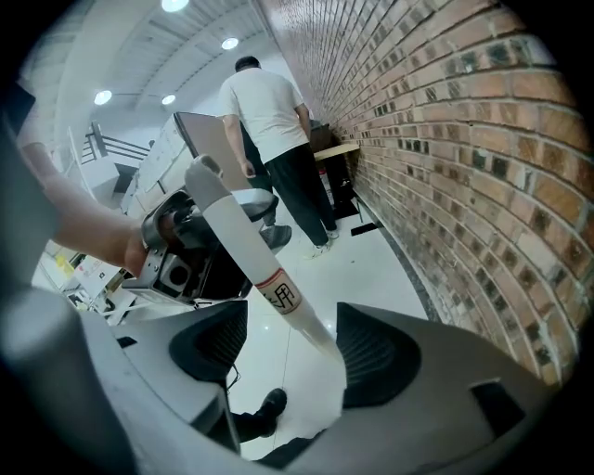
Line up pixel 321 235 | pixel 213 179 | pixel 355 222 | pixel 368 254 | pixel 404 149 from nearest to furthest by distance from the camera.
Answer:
1. pixel 213 179
2. pixel 404 149
3. pixel 368 254
4. pixel 321 235
5. pixel 355 222

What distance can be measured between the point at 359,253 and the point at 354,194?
1.135 meters

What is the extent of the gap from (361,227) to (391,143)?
847 mm

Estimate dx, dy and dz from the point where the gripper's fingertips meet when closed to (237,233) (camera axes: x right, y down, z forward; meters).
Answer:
(-0.021, -0.054, -0.037)

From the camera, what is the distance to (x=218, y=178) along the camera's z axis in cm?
6.9

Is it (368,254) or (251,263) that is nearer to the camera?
(251,263)

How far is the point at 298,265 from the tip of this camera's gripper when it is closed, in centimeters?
113.8

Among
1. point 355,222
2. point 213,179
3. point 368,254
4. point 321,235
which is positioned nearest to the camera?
point 213,179

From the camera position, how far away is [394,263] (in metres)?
0.857

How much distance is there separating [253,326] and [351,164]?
1.925 meters

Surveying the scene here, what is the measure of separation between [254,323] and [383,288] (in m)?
0.904

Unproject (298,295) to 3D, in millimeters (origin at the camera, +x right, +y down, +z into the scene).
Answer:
(4, 39, 85)

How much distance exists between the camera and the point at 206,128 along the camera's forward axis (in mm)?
1324

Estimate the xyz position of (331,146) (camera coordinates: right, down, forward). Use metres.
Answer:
(0.547, -1.229, 1.701)

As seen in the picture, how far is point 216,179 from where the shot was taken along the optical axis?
0.067m

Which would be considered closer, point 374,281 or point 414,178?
point 414,178

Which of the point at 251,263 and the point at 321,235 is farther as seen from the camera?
the point at 321,235

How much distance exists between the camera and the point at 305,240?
4.876 feet

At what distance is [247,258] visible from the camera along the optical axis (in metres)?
0.072

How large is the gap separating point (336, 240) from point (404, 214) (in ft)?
2.213

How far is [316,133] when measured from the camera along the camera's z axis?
1621 mm

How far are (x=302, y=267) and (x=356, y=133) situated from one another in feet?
4.133

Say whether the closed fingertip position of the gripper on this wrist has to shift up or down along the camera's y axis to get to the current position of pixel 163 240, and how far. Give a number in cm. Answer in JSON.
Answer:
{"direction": "up", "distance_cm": 4.7}

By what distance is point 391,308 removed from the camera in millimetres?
644

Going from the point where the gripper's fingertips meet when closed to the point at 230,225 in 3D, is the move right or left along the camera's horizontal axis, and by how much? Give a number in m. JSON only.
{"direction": "left", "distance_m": 0.024}

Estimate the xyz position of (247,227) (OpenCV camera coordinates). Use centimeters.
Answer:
(-2.4, -0.4, 7.2)

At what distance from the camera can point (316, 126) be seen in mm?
1578
